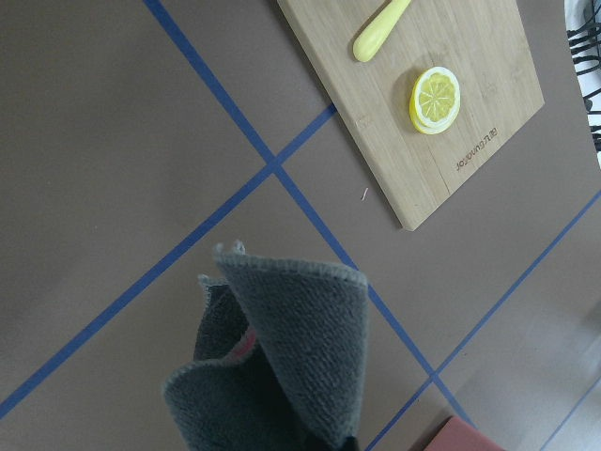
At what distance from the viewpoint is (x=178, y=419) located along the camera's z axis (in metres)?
0.145

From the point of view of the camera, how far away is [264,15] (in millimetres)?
366

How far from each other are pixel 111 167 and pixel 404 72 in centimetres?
28.3

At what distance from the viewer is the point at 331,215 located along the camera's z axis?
0.453 m

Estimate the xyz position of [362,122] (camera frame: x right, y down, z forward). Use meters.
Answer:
(0.059, -0.101, 0.421)

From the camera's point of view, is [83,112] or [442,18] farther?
[442,18]

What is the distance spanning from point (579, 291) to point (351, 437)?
75.6cm

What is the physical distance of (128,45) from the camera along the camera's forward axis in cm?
32.6

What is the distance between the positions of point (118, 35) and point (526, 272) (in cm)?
60.0

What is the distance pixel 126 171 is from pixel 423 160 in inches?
11.70

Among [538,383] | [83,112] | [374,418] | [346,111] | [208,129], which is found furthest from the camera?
[538,383]

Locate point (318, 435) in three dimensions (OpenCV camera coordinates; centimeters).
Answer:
(0.5, 5.6, 11.8)

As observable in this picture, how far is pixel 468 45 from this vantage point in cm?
45.4

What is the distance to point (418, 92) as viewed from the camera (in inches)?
16.41

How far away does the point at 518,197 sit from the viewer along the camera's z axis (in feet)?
1.917

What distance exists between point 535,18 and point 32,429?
668 millimetres

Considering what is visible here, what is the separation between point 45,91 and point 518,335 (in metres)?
0.689

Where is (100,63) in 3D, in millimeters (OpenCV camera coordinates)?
(-147, -121, 321)

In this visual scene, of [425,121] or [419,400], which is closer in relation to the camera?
[425,121]

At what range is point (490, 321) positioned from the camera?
633 mm

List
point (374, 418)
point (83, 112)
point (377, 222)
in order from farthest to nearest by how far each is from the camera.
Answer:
point (374, 418)
point (377, 222)
point (83, 112)

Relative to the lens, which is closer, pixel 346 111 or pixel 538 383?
pixel 346 111

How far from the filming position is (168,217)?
14.79 inches
